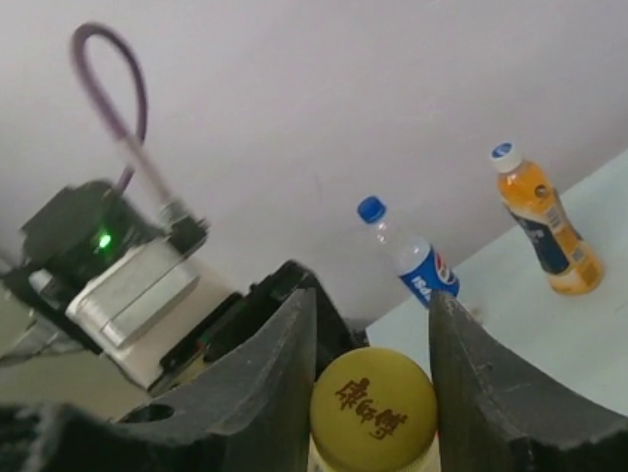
The spot at pixel (596, 285) is how far from the camera (m)?
0.673 meters
How long would a straight line from the spot at pixel (314, 204) to the spot at pixel (8, 207) be (m)?
0.419 meters
Is the spot at pixel (314, 204) in front of the spot at pixel (591, 228), as seen from the camera?
no
Please give distance of the spot at pixel (596, 285) from the spot at pixel (85, 93). (in m)
0.683 meters
Using depth, how far is the spot at pixel (60, 163) from the spot at pixel (591, 228) (m)?
0.719 meters
What's the depth to the spot at pixel (247, 230) (m)?
0.889 meters
